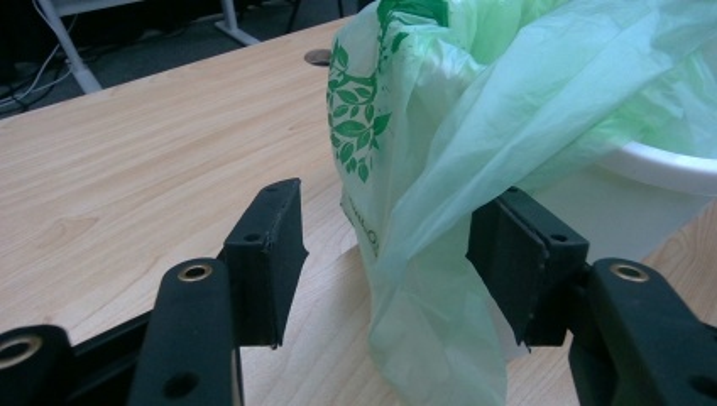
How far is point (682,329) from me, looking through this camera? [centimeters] 5.5
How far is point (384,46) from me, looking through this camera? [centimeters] 12.1
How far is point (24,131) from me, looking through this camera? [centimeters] 32.8
